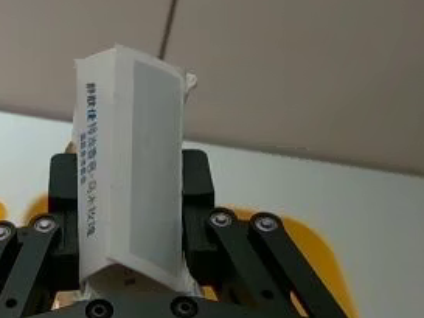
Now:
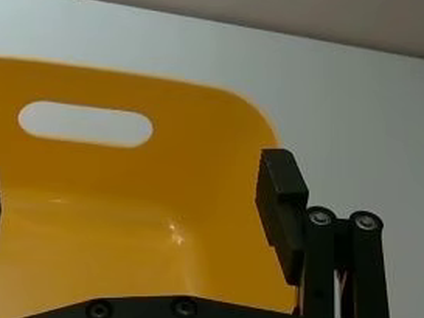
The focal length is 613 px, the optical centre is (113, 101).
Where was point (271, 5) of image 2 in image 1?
[320, 138]
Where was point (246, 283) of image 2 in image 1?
out of view
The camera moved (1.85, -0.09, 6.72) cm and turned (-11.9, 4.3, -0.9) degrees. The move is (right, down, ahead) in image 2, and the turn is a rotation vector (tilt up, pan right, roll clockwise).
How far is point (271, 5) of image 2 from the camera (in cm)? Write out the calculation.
Match in image 1: (320, 138)
Lens distortion: small
With the camera's turn undone = (320, 138) rotated by (11.9, -4.3, 0.9) degrees = (272, 13)
Shift in y = 13 - 5 = 8 px, too small to triangulate
Estimated depth ≈ 58.6 cm
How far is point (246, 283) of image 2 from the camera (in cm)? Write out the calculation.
Match in image 1: out of view, so can't triangulate
Estimated depth ≈ 35.6 cm
